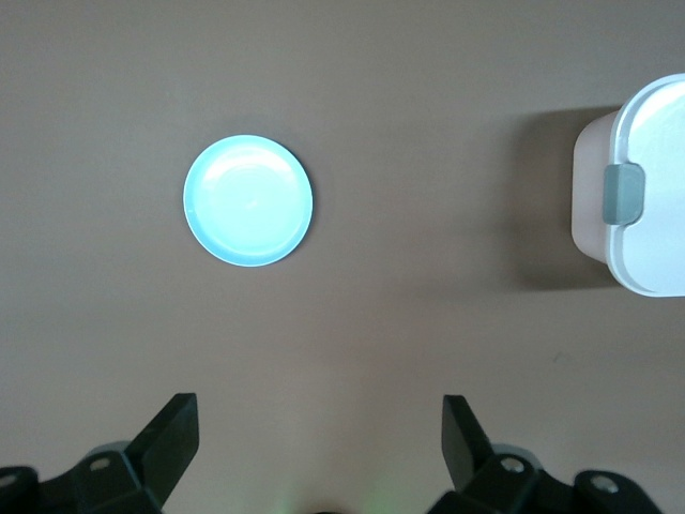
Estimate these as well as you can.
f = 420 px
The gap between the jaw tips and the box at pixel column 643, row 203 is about 44.6 centimetres.
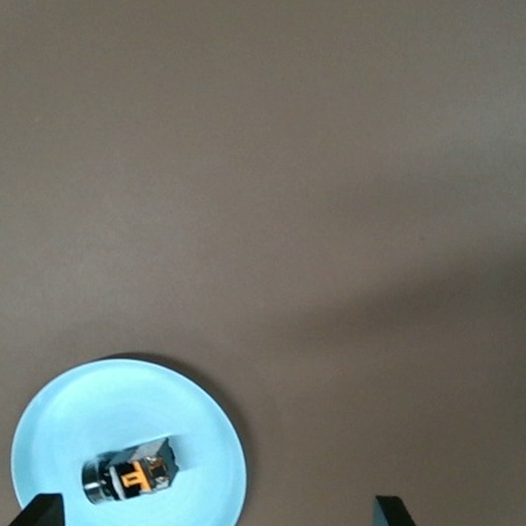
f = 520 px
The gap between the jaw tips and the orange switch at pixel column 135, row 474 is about 23.9 centimetres.
